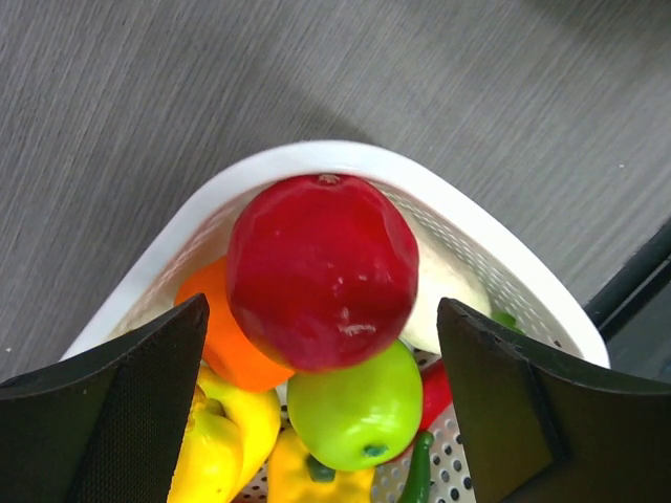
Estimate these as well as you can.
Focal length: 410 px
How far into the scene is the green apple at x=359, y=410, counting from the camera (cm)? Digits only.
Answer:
20.9
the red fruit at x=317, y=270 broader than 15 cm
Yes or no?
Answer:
no
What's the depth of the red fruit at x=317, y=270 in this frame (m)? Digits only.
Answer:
0.134
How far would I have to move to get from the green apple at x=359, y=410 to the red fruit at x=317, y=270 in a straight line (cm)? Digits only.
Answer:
10.6
